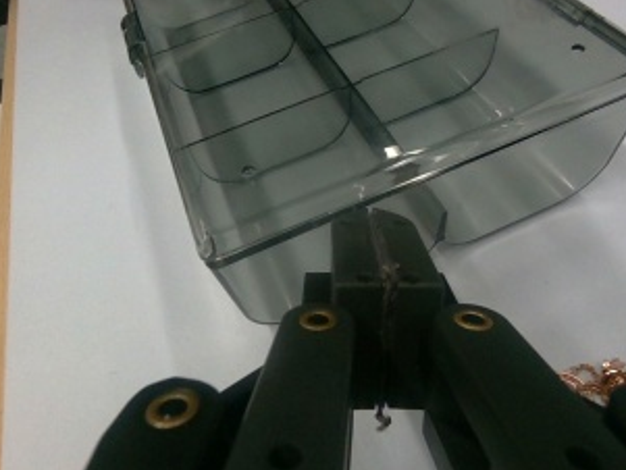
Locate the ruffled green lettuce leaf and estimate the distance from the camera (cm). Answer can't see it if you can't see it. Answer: can't see it
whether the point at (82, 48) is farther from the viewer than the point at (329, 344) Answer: yes
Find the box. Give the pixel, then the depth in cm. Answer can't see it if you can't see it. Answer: (373, 113), 17.9 cm
